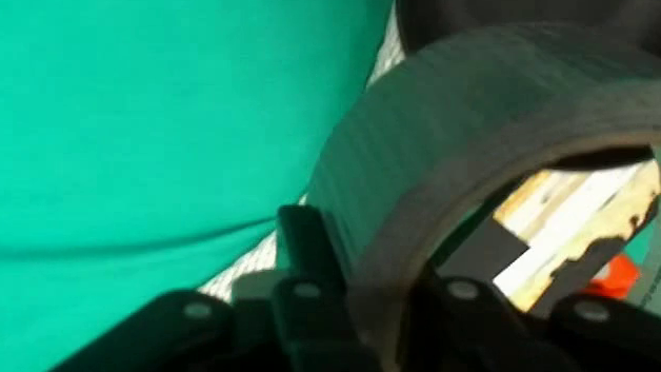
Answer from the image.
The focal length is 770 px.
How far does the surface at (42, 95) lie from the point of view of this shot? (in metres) 0.408 m
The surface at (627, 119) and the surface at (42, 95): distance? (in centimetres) 34.7 cm
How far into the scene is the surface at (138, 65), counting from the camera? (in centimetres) 40.6 cm
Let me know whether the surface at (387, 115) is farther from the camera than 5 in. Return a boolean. true
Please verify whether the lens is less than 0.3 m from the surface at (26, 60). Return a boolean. false
